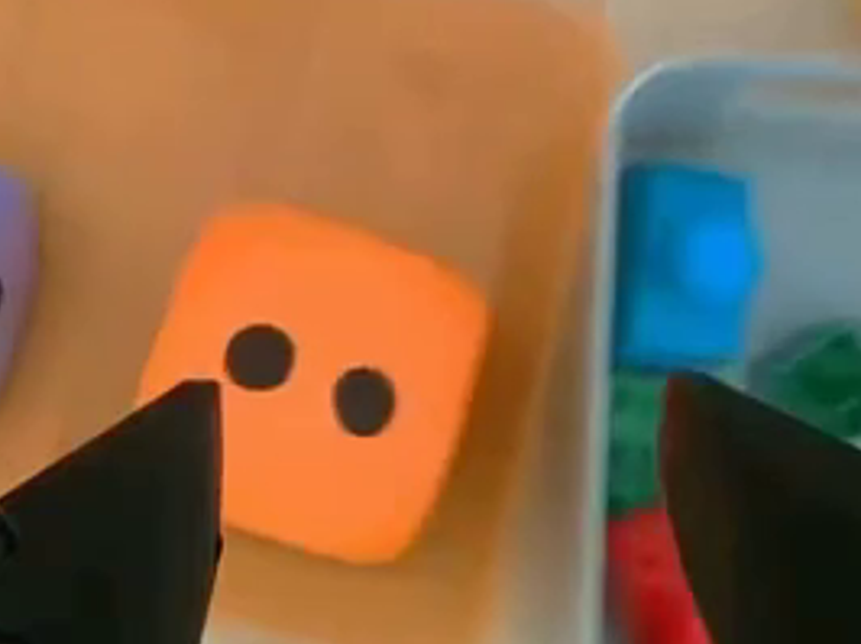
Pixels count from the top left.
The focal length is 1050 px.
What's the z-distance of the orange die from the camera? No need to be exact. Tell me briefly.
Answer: Seen from the camera, the orange die lies at a depth of 26 cm.
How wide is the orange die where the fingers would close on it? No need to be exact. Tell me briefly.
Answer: A gripper closing on the orange die needs an opening of about 8 cm.
